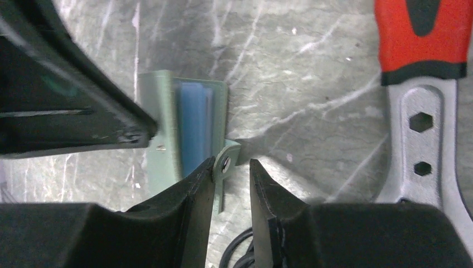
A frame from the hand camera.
How far ahead, along the approach direction, is the green card holder @ [158, 82] from the gripper fingers?
5.5 cm
Gripper aimed at the green card holder @ [158, 82], within 2 cm? Answer yes or no.
No
